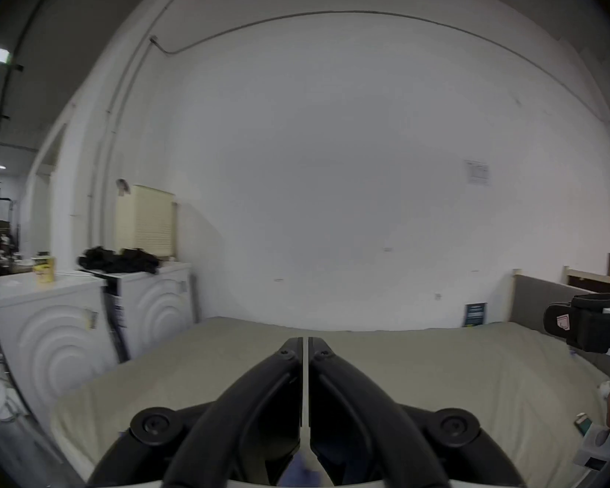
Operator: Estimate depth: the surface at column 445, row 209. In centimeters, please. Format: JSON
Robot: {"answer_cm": 102.4}
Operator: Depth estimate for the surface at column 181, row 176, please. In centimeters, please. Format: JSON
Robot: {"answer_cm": 140.7}
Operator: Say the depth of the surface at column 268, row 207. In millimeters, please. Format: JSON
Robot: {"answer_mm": 1250}
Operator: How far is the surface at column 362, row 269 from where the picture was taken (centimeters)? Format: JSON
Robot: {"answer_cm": 113.6}
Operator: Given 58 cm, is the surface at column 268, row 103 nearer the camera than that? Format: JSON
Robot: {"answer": false}
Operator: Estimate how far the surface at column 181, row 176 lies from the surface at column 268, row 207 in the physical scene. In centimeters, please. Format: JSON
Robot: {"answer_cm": 81.3}
